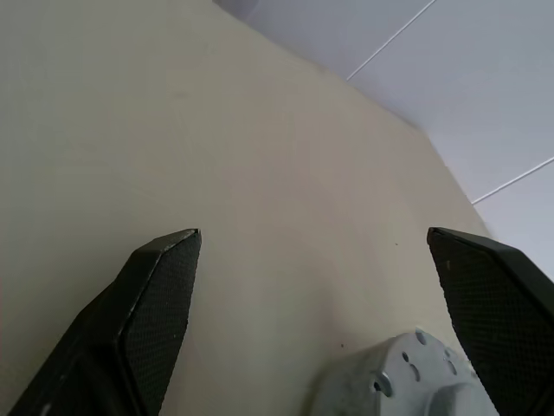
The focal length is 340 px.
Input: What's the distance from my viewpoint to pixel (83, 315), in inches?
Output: 2.4 inches
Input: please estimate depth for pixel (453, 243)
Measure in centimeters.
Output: 8.8 centimeters
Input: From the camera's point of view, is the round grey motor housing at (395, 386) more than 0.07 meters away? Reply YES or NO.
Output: YES
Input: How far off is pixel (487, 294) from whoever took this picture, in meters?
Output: 0.073 meters
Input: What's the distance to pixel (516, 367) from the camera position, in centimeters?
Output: 6.6 centimeters
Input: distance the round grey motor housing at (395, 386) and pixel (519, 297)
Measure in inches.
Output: 2.7 inches
